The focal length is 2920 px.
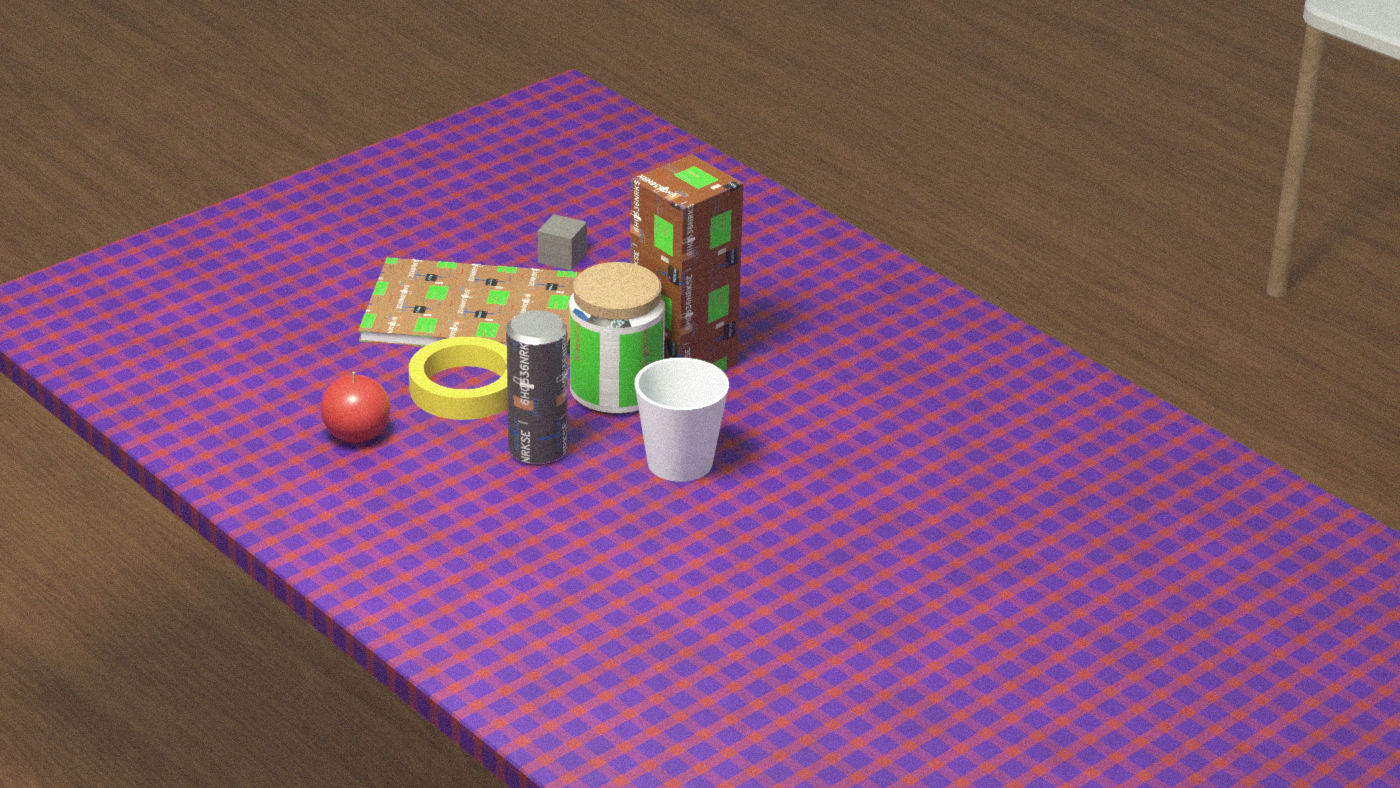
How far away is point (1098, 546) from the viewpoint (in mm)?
2511

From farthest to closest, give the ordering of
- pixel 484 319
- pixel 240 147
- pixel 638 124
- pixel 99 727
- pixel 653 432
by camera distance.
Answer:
pixel 240 147 → pixel 99 727 → pixel 638 124 → pixel 484 319 → pixel 653 432

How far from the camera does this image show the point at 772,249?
291.5 centimetres

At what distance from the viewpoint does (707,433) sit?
2551 millimetres

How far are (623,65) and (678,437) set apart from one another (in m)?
2.339

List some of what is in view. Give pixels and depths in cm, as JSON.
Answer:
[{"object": "box", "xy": [692, 255], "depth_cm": 262.5}, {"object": "cup", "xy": [681, 416], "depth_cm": 252.7}]

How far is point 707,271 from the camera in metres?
2.649

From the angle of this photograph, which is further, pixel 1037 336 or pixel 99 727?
pixel 99 727

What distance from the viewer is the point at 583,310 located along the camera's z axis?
2.615 meters

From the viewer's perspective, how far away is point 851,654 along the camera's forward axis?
238.1 cm

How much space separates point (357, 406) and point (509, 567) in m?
0.226

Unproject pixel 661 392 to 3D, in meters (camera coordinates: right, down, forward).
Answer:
(-0.034, -0.001, 2.595)

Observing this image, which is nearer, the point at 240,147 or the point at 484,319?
the point at 484,319

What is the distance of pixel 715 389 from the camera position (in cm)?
258.1

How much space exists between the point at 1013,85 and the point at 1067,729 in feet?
8.515

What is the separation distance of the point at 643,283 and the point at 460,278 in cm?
27.1

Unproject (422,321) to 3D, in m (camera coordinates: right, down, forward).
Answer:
(-0.262, -0.069, 2.767)

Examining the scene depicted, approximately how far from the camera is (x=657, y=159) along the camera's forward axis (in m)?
3.063
